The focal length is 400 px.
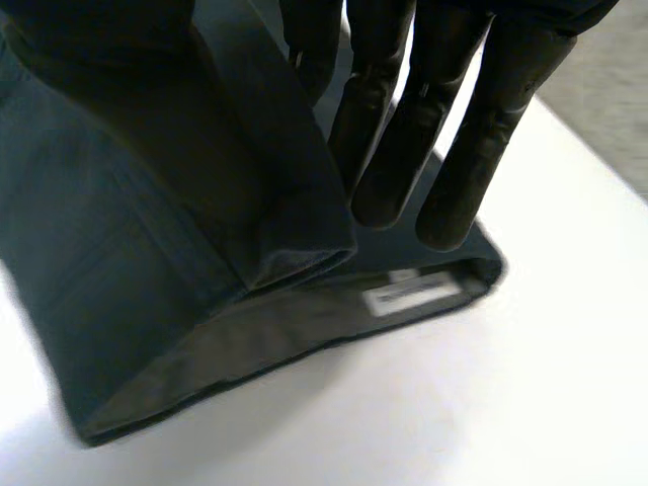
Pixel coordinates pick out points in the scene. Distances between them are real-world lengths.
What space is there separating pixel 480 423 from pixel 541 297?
5.35 inches

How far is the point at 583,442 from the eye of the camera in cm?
24.6

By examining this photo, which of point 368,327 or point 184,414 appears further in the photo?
point 368,327

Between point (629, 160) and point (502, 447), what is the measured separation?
0.543 meters

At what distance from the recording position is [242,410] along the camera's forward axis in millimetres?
176

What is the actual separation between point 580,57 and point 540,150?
20.1 cm

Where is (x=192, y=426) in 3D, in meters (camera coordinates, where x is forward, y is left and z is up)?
(0.165, 0.053, -0.078)

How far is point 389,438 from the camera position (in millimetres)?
195

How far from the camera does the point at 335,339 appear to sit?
0.212 m

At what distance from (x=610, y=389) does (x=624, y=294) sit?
0.446 ft

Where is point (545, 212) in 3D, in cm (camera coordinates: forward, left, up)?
(40.5, -23.0, 2.8)

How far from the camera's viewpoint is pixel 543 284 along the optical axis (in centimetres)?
32.3

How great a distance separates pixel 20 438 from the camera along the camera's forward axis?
145mm

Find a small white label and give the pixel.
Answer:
[410,296]

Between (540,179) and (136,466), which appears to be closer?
(136,466)

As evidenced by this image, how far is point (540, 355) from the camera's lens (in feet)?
0.897

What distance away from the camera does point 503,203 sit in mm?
380
